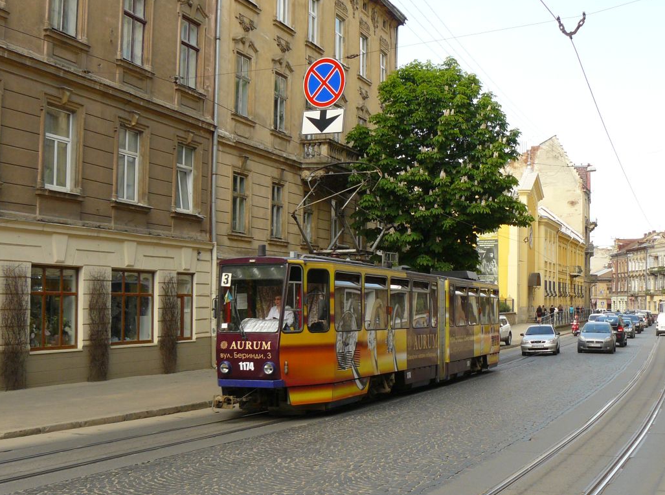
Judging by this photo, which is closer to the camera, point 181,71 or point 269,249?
point 181,71

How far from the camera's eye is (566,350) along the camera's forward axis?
131 feet

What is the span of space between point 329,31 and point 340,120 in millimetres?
6899

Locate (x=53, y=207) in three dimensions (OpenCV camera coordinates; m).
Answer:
(-6.27, -0.91, 18.48)

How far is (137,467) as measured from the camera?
31.0 ft

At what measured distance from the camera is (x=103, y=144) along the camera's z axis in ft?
66.5

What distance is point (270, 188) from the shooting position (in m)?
28.2

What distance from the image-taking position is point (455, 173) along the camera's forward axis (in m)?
30.0

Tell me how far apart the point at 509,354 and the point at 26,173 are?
26573mm

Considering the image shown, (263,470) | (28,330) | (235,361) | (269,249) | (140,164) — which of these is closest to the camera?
(263,470)

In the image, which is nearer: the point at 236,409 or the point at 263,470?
the point at 263,470

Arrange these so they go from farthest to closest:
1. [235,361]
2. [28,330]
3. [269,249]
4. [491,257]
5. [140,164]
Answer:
[491,257] → [269,249] → [140,164] → [28,330] → [235,361]

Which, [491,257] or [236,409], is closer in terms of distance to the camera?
[236,409]

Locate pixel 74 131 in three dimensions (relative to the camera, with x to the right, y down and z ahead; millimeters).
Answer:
(-6089, -2731, 19402)

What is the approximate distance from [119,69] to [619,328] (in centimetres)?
3448

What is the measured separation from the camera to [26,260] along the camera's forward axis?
1760 centimetres

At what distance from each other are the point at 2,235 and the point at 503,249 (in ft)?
169

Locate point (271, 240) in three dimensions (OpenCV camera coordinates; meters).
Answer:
(-2.08, -0.23, 28.21)

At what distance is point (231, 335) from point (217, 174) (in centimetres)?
1115

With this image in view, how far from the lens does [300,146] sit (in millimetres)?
30240

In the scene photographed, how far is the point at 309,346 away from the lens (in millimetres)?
14691

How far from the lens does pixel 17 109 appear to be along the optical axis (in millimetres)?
17513

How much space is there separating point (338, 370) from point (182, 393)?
405cm
